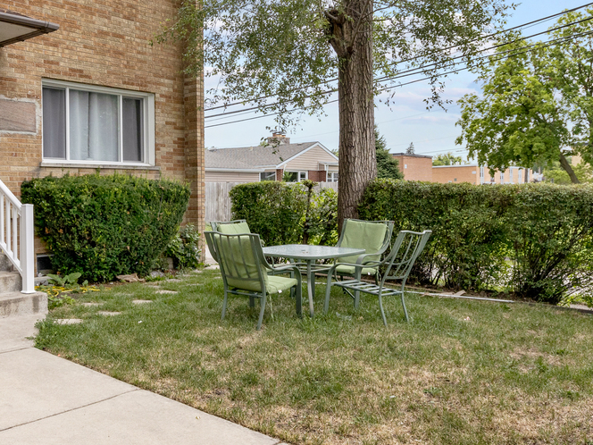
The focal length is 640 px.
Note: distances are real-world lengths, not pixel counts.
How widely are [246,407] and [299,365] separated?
0.91 meters

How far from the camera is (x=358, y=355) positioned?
18.4 feet

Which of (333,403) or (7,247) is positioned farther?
(7,247)

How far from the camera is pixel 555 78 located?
1328 inches

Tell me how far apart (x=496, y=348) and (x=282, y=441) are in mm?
2989

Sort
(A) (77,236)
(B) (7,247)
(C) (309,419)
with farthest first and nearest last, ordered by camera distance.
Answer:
(A) (77,236)
(B) (7,247)
(C) (309,419)

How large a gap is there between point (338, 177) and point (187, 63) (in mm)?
3334

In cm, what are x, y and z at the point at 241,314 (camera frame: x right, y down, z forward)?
(-62, 98, 698)

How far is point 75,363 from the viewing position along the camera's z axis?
16.3ft

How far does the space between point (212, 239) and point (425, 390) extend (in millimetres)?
2674

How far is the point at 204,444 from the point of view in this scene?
12.1 feet

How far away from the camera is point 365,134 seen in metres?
10.5

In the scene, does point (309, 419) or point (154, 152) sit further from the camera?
point (154, 152)

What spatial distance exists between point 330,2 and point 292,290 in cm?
441

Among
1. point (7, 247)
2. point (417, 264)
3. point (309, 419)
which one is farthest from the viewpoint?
point (417, 264)

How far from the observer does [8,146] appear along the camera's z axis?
8.58m

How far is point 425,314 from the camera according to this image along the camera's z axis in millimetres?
7651

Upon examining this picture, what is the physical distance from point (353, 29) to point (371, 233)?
3.28 m

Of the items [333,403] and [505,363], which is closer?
[333,403]

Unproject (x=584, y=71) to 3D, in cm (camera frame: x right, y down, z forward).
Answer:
(1255, -699, 3353)

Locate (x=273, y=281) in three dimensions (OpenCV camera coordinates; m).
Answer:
(-0.29, 0.60, 6.93)

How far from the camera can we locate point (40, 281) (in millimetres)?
8360

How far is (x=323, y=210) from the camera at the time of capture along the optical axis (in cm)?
1155
